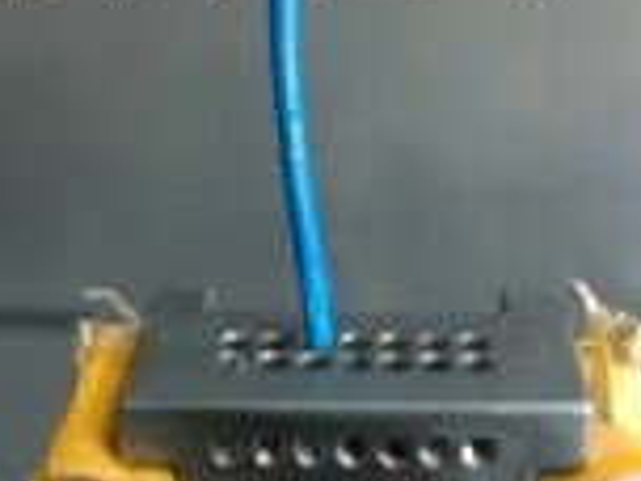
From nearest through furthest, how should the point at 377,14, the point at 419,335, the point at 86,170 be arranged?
the point at 419,335, the point at 377,14, the point at 86,170

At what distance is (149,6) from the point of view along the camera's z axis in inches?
9.61

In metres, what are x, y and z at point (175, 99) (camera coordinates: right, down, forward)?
(-0.028, -0.027, 0.246)

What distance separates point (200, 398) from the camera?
11.6 centimetres

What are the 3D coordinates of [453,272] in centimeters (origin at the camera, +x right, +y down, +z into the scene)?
(2.5, 0.6, 23.8)

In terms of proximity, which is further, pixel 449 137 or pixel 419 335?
pixel 449 137

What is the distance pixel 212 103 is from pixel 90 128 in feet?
0.086

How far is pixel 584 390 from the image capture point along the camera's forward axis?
0.379 feet

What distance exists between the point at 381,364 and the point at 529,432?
1.6 centimetres

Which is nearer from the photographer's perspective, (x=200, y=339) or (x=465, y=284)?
(x=200, y=339)

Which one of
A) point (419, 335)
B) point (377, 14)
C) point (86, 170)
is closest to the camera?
point (419, 335)

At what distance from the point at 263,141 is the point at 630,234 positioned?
71 mm

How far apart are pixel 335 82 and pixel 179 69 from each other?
31mm

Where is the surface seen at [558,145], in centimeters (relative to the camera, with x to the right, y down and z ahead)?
(4.3, -1.7, 22.9)

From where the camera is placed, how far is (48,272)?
261 millimetres

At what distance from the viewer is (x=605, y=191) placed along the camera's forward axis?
0.747 feet

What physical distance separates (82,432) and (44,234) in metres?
0.144

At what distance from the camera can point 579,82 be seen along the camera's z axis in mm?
225

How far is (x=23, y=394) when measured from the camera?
0.268m

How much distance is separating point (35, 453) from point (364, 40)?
11.3cm

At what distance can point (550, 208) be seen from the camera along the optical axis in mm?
231

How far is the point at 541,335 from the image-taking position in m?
0.124
